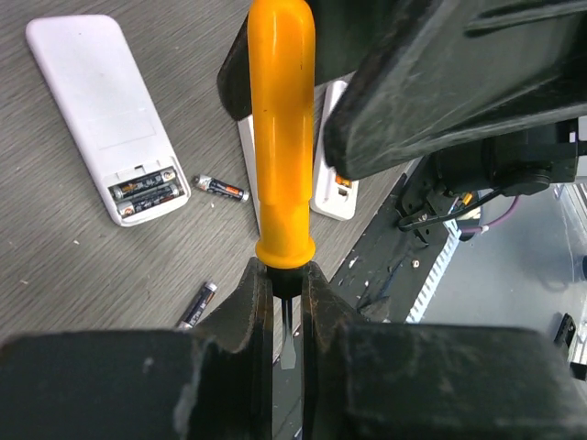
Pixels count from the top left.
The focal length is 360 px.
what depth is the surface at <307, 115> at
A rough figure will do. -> From the viewpoint of this photo, the surface at <307, 115> is 9 centimeters away.
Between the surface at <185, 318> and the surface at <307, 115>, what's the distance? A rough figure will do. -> In the real scene, the surface at <185, 318> and the surface at <307, 115> are separated by 21 centimeters, point to point.
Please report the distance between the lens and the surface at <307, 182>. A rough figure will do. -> The camera is separated from the surface at <307, 182> by 10 centimeters.
